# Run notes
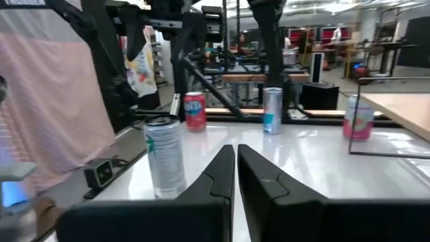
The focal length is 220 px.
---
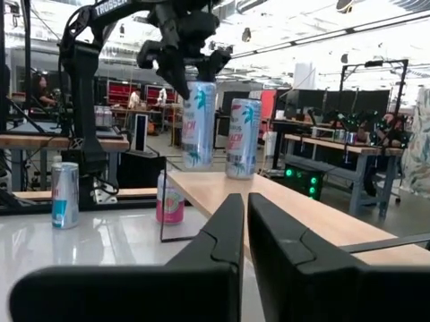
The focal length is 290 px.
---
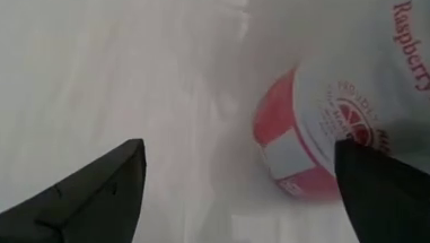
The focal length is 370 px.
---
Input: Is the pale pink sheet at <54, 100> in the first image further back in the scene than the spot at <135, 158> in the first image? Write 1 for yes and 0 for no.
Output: 1
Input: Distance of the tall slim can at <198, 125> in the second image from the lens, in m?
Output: Its depth is about 0.50 m.
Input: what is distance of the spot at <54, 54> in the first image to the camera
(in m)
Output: Depth: 2.06 m.
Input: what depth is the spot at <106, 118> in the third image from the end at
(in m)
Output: The spot at <106, 118> in the third image from the end sits about 2.74 m away.
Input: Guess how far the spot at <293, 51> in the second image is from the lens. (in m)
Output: Its depth is about 5.01 m.
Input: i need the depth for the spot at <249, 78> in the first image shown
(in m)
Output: Close to 2.03 m.
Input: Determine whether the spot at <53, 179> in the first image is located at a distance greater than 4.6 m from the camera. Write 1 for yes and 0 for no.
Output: 0
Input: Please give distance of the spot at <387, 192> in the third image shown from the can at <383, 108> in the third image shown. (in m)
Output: Roughly 0.02 m in a straight line.
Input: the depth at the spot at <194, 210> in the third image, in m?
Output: Close to 0.18 m.
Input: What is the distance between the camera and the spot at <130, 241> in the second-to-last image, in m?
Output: 0.59 m.
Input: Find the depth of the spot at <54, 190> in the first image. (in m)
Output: The camera is 1.95 m from the spot at <54, 190> in the first image.
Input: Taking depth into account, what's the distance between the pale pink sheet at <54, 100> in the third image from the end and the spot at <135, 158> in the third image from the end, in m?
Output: Close to 2.05 m.
